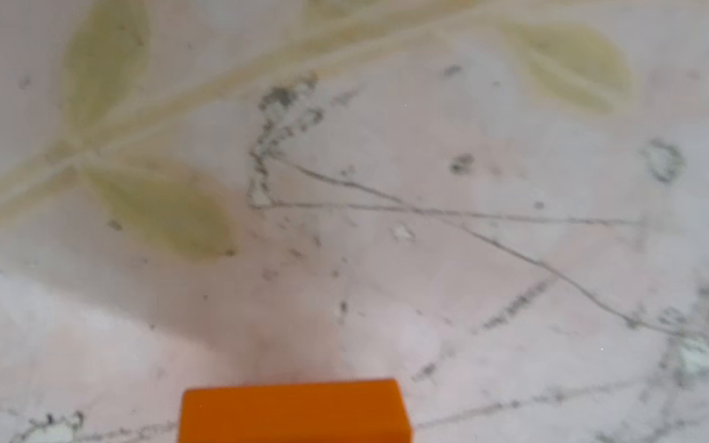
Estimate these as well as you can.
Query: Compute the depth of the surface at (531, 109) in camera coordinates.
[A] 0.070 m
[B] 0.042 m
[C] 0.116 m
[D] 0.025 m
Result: [C]
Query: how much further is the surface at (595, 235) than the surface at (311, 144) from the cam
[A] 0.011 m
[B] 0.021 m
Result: [B]
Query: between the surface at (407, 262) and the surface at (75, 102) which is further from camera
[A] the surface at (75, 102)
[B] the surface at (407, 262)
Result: [B]
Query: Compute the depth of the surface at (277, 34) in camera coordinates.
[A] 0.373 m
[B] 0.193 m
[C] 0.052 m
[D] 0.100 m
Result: [D]
